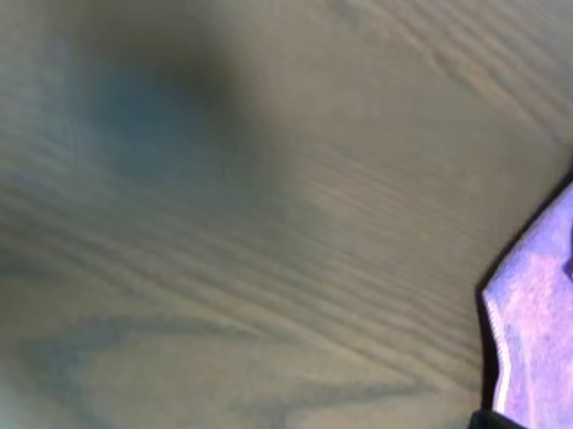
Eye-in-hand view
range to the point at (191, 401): 10.0 in.
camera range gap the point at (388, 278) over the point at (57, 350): 3.9 in.
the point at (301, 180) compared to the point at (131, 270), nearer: The point at (131, 270).
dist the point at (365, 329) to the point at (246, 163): 4.3 in.
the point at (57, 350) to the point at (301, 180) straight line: 5.7 in.
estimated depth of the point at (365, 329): 12.3 in.
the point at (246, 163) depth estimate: 11.2 in.
